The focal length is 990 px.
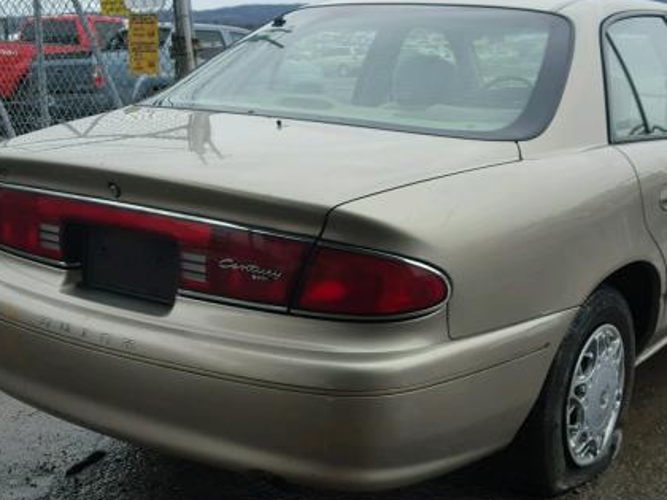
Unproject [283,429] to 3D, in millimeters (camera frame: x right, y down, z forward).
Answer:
(-115, 415, 2299)

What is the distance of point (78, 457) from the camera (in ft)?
11.3

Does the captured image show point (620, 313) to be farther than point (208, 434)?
Yes

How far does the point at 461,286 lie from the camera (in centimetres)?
234

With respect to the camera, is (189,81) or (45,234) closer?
(45,234)

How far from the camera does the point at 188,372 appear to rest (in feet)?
7.79

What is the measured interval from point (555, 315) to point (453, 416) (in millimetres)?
474

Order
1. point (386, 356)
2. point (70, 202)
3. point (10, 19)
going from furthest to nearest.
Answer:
1. point (10, 19)
2. point (70, 202)
3. point (386, 356)

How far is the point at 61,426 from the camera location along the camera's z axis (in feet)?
12.1

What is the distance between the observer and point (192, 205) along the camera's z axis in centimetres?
242

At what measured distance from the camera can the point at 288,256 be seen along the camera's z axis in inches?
90.8

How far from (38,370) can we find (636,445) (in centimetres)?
203

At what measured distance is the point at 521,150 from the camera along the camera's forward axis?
2.75m

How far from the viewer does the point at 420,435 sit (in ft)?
7.62

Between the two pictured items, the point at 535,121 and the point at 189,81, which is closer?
the point at 535,121

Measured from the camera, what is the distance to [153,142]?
9.19 feet

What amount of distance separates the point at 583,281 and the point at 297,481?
100 centimetres

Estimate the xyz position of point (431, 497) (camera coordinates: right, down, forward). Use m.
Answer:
(0.30, 0.77, 3.07)

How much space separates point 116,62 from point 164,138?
6149mm

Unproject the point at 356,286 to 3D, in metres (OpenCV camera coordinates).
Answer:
(0.05, 0.08, 2.26)

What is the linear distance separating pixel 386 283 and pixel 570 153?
0.92 m

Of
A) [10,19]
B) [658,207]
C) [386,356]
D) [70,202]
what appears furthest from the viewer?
[10,19]

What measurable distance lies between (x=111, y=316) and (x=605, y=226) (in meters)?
1.41
